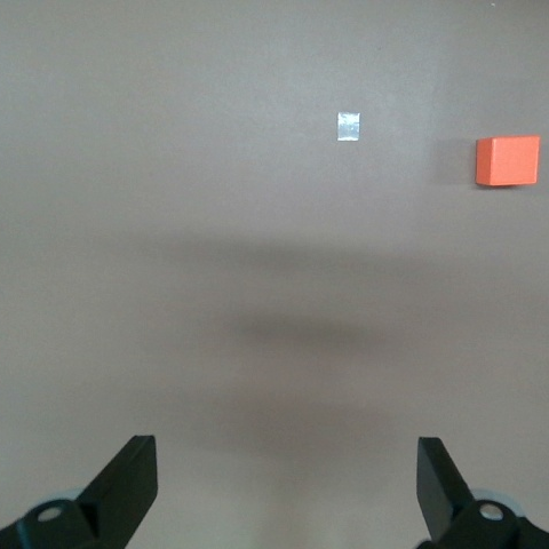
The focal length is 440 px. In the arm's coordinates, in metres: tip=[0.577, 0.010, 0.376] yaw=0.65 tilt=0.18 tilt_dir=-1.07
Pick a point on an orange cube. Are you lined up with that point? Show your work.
Orange cube: at (507, 157)
Spot straight below the gripper: (315, 246)
Gap right in the picture ≈ 0.202 m
Gap up in the picture ≈ 0.101 m
Picture right, in the arm's axes = (cos(yaw), sin(yaw)) = (cos(0.65), sin(0.65)) = (0.796, 0.605)
Picture up, in the arm's axes = (-sin(yaw), cos(yaw)) = (-0.605, 0.796)
Move = gap right × picture right + gap up × picture up = 0.202 × (0.796, 0.605) + 0.101 × (-0.605, 0.796) = (0.100, 0.203) m
Target = tip + move = (0.577, 0.010) + (0.100, 0.203) = (0.677, 0.213) m
Length of the move = √(0.100² + 0.203²) = 0.226 m
Lined up (within 0.02 m)? 0.226 ≥ 0.02, so no
